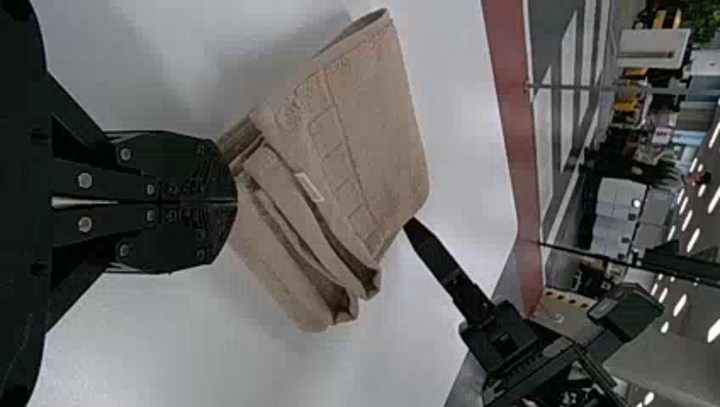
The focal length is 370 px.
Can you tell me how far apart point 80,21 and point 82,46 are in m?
0.01

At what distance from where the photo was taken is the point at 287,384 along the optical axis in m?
0.34

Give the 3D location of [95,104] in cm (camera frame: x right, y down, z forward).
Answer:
(-12.9, -4.8, 17.7)

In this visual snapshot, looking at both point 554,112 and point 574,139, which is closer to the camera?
point 554,112

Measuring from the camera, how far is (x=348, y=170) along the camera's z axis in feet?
0.93

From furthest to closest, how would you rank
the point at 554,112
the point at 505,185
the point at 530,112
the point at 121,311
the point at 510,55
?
1. the point at 554,112
2. the point at 530,112
3. the point at 510,55
4. the point at 505,185
5. the point at 121,311

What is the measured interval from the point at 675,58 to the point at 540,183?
372.5 cm

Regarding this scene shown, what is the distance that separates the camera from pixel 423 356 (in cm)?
58.8

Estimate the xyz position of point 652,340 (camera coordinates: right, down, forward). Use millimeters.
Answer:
(3716, 1755, 4618)

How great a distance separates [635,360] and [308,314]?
18.835 ft

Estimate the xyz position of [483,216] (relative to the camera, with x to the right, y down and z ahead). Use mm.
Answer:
(221, 25, 660)

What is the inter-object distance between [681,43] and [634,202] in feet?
9.83

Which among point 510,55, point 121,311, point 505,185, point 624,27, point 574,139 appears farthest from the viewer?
point 624,27

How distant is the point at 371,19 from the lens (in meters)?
0.27

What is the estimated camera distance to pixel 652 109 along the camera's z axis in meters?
7.08

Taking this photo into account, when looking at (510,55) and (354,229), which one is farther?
(510,55)

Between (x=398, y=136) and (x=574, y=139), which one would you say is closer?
(x=398, y=136)

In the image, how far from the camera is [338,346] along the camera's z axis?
39.0cm

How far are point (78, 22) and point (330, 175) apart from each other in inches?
6.34

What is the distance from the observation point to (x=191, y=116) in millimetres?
215

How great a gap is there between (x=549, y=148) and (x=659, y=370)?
9.734 ft

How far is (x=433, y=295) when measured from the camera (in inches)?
22.24

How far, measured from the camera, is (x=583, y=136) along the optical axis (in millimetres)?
5894
